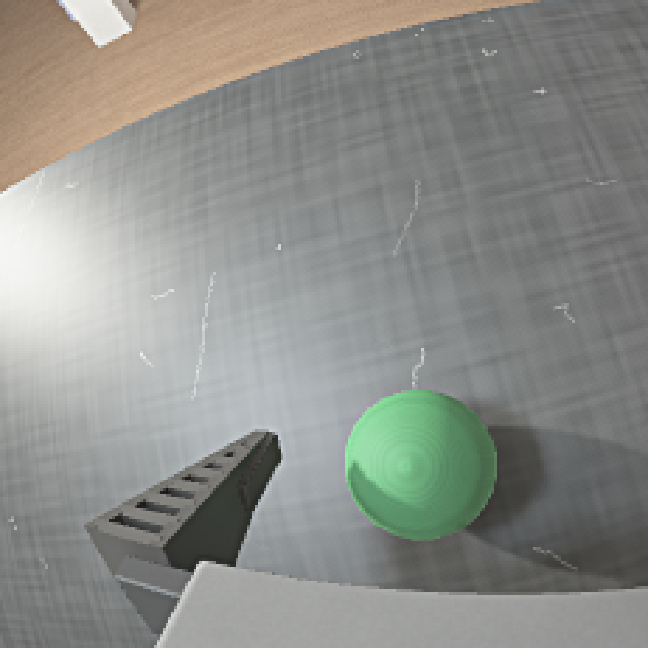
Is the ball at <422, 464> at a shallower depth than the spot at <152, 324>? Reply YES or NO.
YES.
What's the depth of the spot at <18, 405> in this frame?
22.9cm.
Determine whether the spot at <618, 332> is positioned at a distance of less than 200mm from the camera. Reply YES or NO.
YES.
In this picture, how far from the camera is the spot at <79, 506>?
20.4cm.
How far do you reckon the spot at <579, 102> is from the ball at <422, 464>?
15.3cm.
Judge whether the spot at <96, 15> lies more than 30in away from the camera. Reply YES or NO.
YES.
